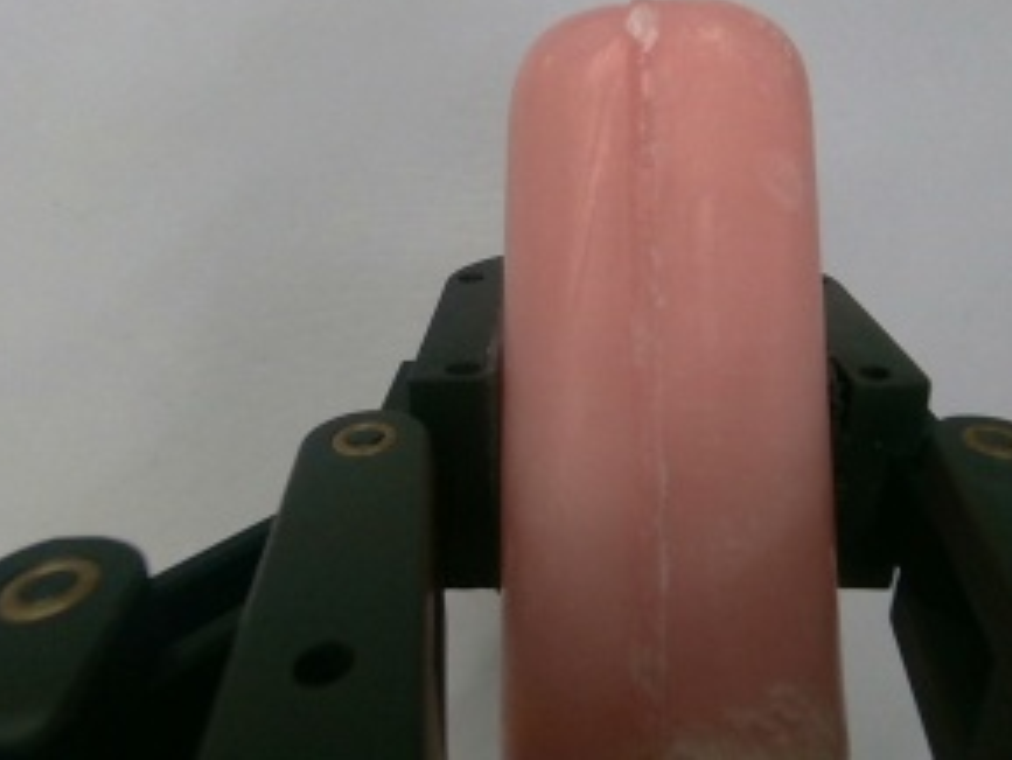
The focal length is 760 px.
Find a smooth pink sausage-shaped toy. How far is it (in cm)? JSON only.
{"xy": [667, 576], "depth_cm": 7.1}
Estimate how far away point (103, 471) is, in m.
0.15
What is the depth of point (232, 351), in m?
0.15
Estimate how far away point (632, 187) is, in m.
0.08
